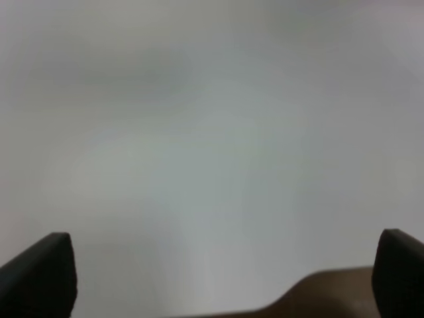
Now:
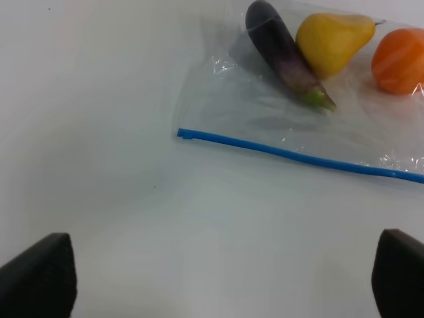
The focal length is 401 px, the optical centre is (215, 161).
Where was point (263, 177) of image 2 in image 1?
[270, 89]
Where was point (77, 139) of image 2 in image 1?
[52, 35]
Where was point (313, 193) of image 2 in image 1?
[326, 110]
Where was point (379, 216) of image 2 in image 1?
[398, 138]
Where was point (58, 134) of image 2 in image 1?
[28, 29]
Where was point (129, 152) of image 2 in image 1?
[114, 54]
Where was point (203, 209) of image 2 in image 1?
[201, 126]
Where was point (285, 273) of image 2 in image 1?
[289, 199]
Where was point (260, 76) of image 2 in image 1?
out of view
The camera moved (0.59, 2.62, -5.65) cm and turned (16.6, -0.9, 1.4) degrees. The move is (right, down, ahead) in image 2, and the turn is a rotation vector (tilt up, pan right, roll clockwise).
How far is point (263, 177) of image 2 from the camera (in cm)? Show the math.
Match in image 1: (270, 89)
Lens distortion: small
With the camera's turn undone = (270, 89) rotated by (-16.6, 0.9, -1.4) degrees = (276, 205)
Parallax in y = 205 - 177 = 28 px
Pixels from centre = 205 - 161 = 44 px
Depth = (focal length * move down - pixels from centre * move ahead) / parallax = (401 * 2.62 - 44 * (-5.65)) / 28 = (1050.62 - (-248.6)) / 28 = 1299.22 / 28 = 46.4 cm
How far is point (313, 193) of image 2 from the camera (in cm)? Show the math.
Match in image 1: (326, 110)
Lens distortion: small
With the camera's turn undone = (326, 110) rotated by (-16.6, 0.9, -1.4) degrees = (333, 224)
Parallax in y = 224 - 193 = 31 px
Pixels from centre = 224 - 161 = 63 px
Depth = (focal length * move down - pixels from centre * move ahead) / parallax = (401 * 2.62 - 63 * (-5.65)) / 31 = (1050.62 - (-355.95)) / 31 = 1406.57 / 31 = 45.4 cm
